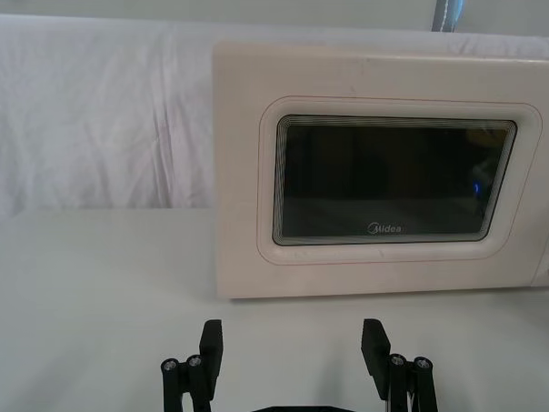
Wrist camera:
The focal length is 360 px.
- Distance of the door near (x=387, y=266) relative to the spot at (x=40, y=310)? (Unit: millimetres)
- Approx. 364 mm.
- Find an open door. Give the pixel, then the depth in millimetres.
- I don't see an open door.
